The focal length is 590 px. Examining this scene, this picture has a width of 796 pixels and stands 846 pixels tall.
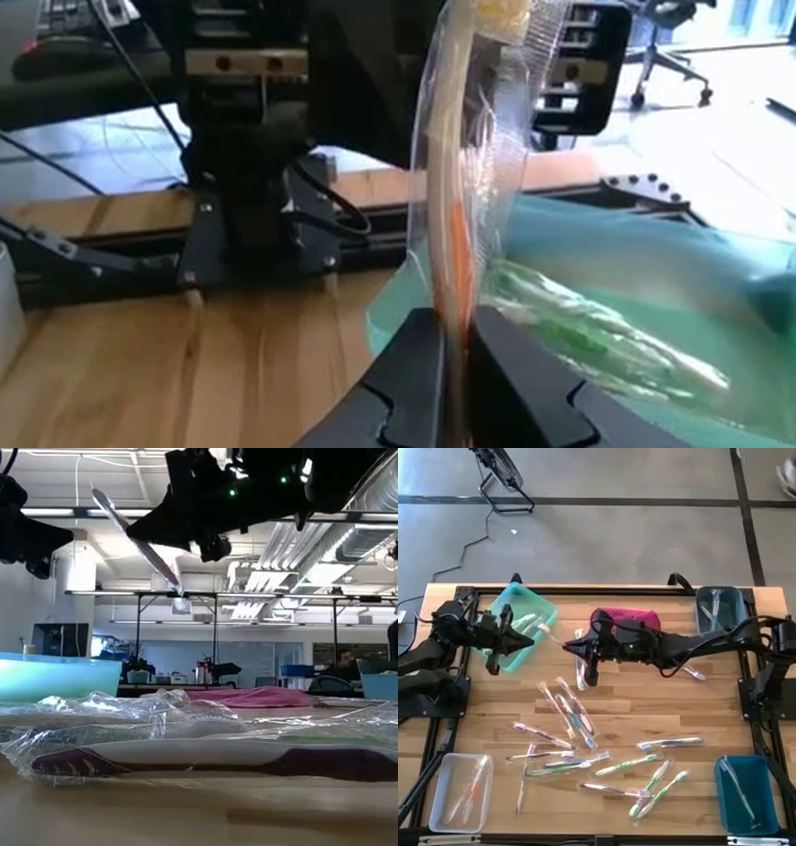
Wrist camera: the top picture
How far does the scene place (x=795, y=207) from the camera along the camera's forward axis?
217.0 cm

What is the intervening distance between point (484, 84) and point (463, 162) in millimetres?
16

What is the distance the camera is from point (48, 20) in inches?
34.75

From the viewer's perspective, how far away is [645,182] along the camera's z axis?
55.8 cm

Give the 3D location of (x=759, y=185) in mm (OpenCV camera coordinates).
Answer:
(1437, -156, 2324)

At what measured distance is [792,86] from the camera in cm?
309.5

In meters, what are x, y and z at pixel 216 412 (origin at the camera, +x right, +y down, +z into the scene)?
(-0.114, 0.118, 0.369)

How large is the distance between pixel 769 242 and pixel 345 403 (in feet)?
1.449

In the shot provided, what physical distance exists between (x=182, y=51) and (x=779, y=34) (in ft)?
14.315

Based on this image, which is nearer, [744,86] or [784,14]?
[744,86]

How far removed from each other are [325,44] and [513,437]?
178mm

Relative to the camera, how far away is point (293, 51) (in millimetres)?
236

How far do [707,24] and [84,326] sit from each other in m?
4.038

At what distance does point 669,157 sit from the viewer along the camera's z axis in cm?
255.1

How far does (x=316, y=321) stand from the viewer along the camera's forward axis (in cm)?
44.0

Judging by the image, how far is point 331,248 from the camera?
1.581ft

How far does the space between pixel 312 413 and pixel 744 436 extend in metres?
0.235

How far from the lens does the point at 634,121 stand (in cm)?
288.9

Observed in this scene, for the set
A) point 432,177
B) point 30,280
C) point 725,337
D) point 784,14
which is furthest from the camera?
point 784,14

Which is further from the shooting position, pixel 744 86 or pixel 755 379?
pixel 744 86

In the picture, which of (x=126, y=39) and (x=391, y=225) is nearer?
(x=391, y=225)

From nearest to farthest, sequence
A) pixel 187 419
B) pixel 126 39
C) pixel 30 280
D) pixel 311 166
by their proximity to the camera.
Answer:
pixel 187 419, pixel 30 280, pixel 311 166, pixel 126 39

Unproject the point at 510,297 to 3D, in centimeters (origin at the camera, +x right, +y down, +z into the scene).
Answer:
(8.3, 5.4, 43.4)
